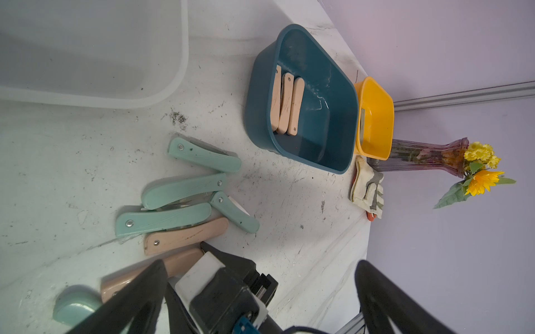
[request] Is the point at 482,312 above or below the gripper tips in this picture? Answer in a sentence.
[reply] In the picture, the point at 482,312 is below the gripper tips.
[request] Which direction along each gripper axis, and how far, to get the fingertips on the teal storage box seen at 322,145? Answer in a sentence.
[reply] You'd move 129 mm to the right, 62 mm down and 322 mm forward.
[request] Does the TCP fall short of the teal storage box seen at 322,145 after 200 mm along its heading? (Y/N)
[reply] Y.
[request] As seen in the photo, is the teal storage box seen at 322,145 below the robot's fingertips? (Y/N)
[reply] N.
